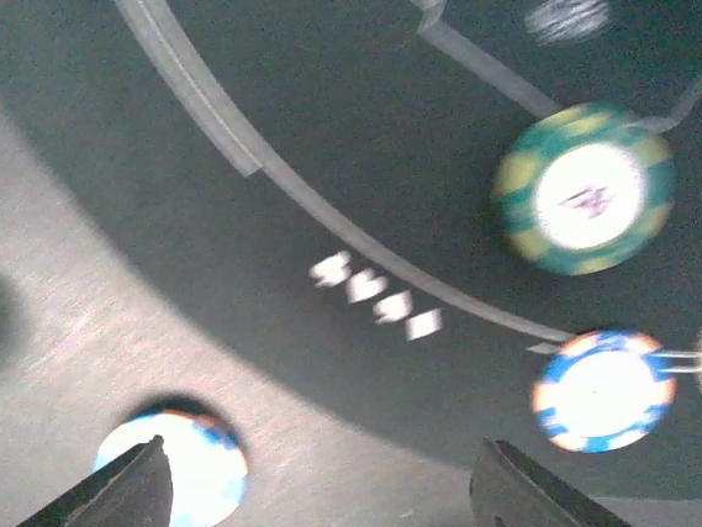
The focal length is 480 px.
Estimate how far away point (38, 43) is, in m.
0.127
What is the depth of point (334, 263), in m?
0.142
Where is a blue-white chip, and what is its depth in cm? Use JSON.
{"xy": [207, 463], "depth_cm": 15.3}
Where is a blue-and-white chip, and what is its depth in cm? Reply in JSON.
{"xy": [602, 394], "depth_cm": 14.9}
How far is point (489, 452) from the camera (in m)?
0.087
